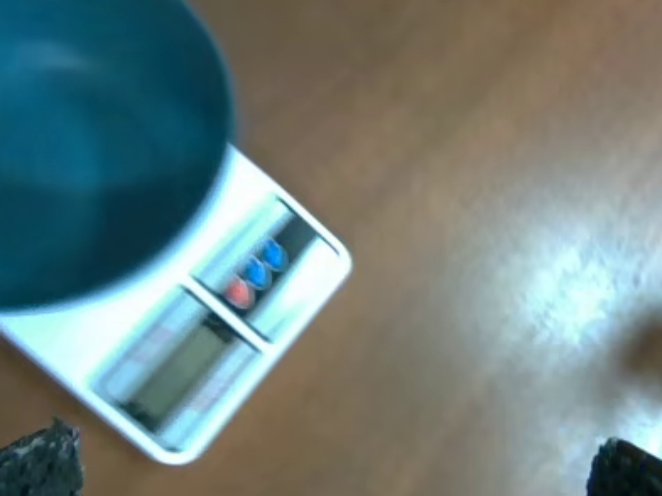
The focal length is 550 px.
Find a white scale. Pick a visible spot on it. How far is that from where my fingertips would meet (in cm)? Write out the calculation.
Where the fingertips would meet: pixel (338, 464), depth ≈ 9.5 cm
White scale: pixel (164, 346), depth ≈ 28.8 cm
Ahead = object depth − fingertip depth = 28.8 − 9.5 = 19.3 cm
Right of the fingertips ≈ -9.3 cm
Down from the fingertips ≈ 0.6 cm
Straight-line distance = √(ahead² + right² + down²) = √(19.3² + (-9.3)² + 0.6²) = 21.4 cm
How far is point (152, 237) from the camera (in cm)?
28.0
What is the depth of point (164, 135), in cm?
29.6
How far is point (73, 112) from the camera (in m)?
0.292
